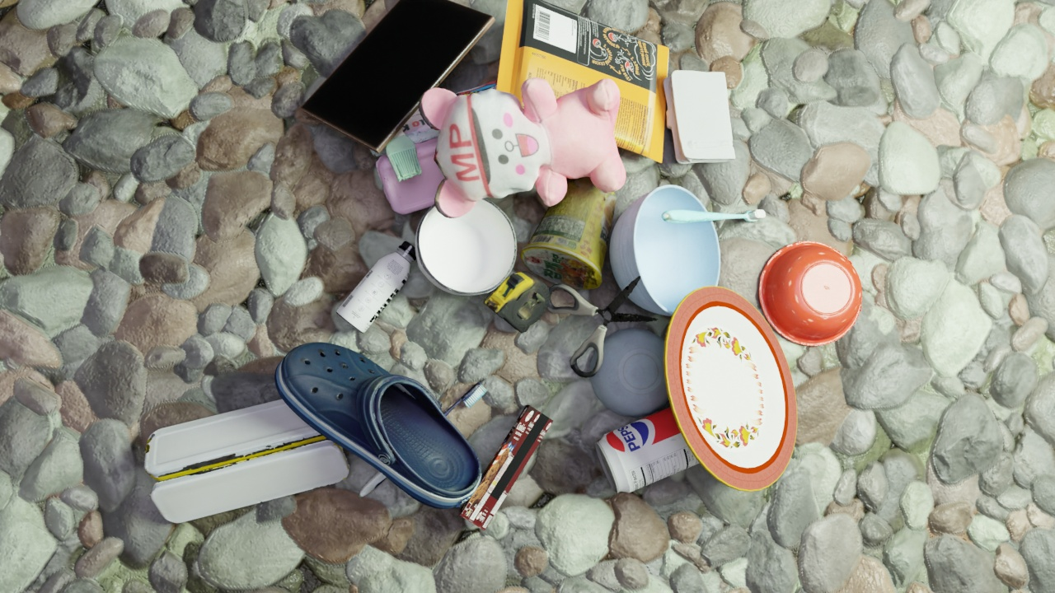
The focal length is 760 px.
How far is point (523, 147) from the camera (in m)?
0.772
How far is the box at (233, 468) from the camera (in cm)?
85.3
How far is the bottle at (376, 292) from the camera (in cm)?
87.5
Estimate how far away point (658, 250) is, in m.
0.834
